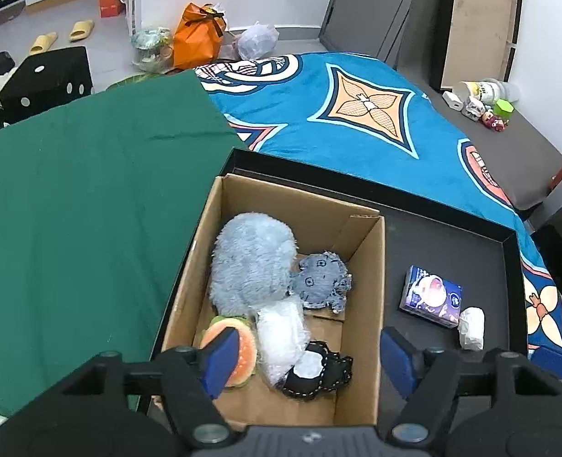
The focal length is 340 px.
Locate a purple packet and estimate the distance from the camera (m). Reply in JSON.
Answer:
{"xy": [431, 296], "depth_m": 0.351}

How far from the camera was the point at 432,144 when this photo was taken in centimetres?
53.6

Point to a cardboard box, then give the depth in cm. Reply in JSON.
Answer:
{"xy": [362, 295], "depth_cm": 29.8}

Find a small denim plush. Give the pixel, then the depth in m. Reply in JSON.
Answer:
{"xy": [321, 279], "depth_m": 0.335}

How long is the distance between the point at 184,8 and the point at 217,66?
37.13 inches

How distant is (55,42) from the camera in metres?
1.340

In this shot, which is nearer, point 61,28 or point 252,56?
point 252,56

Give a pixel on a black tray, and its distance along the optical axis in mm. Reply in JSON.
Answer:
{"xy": [488, 277], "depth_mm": 401}

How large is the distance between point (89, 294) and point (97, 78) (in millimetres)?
1260

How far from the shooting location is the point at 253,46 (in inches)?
50.24

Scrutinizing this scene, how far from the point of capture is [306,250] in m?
0.365

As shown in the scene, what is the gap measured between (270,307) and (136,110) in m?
0.391

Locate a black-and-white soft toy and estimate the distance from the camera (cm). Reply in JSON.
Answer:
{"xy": [319, 368], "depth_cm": 28.2}

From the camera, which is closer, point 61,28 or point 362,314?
point 362,314

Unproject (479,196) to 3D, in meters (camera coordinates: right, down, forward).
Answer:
(0.318, -0.057, 0.485)

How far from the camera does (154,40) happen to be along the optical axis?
3.743 ft

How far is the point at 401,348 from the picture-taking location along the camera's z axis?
0.110m

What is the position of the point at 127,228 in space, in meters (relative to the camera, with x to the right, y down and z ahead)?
(-0.183, -0.003, 0.377)

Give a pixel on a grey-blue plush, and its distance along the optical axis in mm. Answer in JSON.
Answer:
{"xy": [250, 263], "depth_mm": 276}

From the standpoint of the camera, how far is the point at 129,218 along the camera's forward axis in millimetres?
384

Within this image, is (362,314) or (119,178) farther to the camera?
(119,178)

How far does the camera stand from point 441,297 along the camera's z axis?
0.353 m

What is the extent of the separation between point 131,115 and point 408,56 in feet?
2.037
